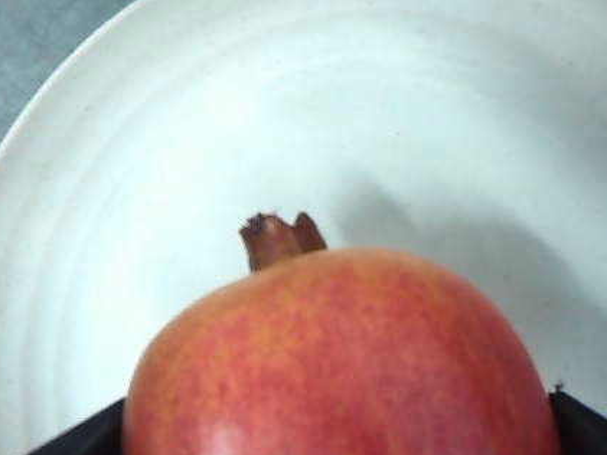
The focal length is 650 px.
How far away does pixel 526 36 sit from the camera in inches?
5.86

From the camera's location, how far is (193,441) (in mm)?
88

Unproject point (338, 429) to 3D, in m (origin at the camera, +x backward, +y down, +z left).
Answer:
(-0.084, 0.026, -0.004)

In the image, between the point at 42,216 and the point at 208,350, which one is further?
the point at 42,216

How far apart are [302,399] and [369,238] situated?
0.273ft

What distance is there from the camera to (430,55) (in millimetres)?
161

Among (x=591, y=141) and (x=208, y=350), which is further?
(x=591, y=141)

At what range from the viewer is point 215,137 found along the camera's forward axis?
17.9 centimetres

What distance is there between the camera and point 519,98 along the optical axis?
0.514 ft

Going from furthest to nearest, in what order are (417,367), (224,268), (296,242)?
(224,268) → (296,242) → (417,367)

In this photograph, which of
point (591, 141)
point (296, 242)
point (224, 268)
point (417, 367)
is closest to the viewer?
point (417, 367)

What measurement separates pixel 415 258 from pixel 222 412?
42mm

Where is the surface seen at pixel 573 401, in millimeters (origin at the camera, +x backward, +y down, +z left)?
(-118, 32, -50)

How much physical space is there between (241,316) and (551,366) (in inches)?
3.24

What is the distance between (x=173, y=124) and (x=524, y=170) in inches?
3.62

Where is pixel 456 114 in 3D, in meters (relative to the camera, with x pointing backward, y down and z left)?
(-0.161, -0.028, -0.038)

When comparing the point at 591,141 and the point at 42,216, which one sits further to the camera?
the point at 42,216

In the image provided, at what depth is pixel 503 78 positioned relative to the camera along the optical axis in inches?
6.15

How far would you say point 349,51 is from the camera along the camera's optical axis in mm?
167

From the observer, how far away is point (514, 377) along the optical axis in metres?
0.096

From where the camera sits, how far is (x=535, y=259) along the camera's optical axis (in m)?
0.150

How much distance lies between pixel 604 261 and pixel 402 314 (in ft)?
0.245

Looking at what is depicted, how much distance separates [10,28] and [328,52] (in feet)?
0.365
